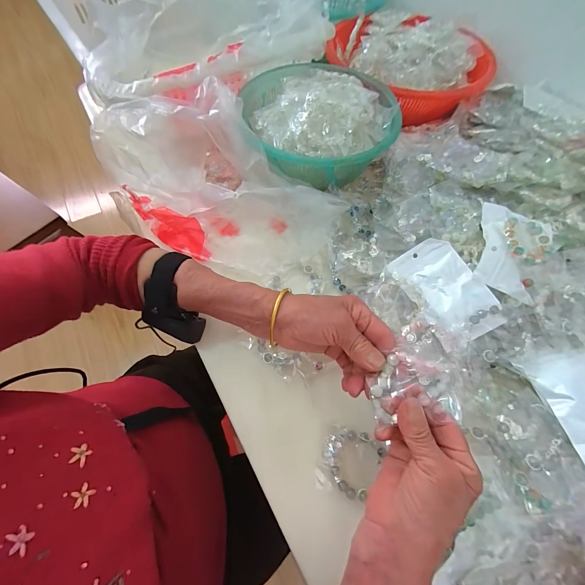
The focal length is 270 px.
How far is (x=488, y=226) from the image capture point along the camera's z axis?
0.329 m

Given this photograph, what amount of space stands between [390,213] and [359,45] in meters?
0.408

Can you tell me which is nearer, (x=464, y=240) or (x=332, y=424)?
(x=332, y=424)

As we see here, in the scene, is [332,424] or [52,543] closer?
[52,543]

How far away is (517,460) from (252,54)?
0.591m

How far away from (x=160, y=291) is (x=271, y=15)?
1.700 ft

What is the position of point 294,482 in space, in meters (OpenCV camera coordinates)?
(0.002, 0.188, 0.269)

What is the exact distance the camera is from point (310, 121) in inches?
14.01

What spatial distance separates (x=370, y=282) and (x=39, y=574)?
0.357 meters

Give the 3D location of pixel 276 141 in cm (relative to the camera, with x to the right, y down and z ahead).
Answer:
(-2.2, -20.7, 37.4)

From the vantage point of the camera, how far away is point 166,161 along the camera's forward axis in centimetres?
34.7

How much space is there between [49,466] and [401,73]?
0.657m

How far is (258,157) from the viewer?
336mm

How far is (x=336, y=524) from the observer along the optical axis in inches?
10.01

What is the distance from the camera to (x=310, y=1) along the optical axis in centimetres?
40.8

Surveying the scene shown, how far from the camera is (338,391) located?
1.024 ft

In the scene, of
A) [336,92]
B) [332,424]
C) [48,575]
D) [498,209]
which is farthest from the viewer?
[336,92]

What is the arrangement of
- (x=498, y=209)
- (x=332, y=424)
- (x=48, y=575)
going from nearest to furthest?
(x=48, y=575) < (x=332, y=424) < (x=498, y=209)

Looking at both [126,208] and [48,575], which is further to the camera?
[126,208]

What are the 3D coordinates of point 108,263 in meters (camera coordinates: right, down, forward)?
(-0.182, -0.029, 0.269)

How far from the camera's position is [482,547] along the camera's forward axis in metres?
0.235

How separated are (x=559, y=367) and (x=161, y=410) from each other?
0.468m

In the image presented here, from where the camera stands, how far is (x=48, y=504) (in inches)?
7.17
